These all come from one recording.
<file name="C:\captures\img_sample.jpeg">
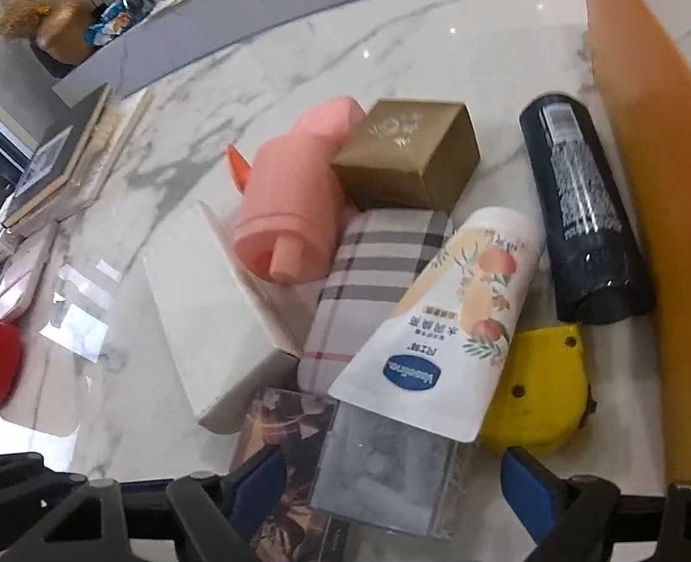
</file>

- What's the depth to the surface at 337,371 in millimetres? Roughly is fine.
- 202 mm
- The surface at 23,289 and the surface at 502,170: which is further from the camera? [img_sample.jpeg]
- The surface at 23,289
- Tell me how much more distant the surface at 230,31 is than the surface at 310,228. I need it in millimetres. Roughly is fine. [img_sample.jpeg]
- 1485 mm
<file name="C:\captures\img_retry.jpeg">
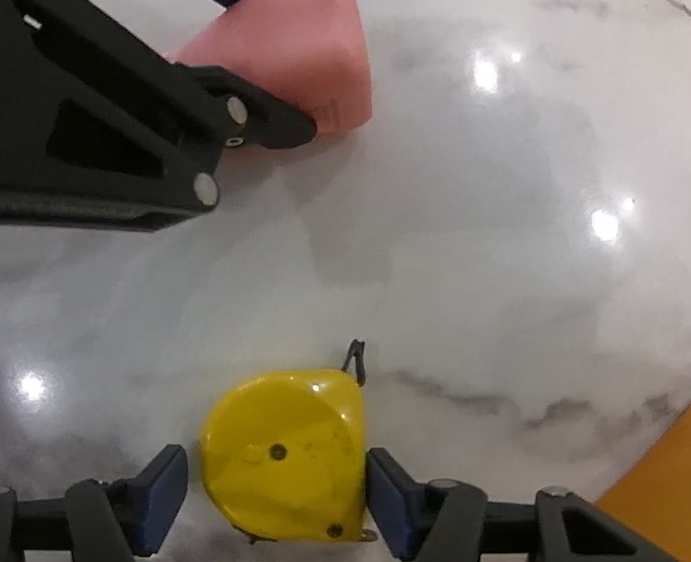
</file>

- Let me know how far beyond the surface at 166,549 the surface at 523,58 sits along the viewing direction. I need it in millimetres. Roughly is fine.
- 48 mm
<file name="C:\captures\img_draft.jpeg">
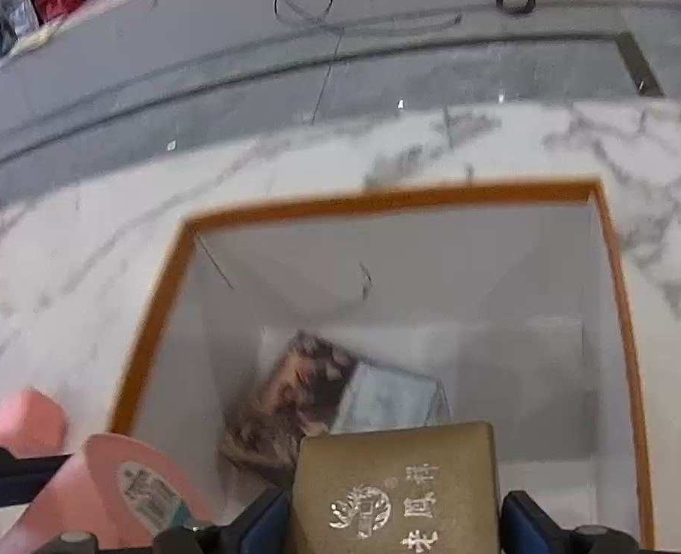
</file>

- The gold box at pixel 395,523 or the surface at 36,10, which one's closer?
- The gold box at pixel 395,523
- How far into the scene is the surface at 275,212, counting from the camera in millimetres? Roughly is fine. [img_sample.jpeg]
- 234 mm
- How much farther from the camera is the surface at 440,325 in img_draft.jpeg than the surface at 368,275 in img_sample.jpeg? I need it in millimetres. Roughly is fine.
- 119 mm
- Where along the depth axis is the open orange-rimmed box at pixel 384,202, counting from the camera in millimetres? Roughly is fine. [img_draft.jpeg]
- 273 mm
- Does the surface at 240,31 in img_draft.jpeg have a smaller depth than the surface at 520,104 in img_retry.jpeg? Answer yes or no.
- No
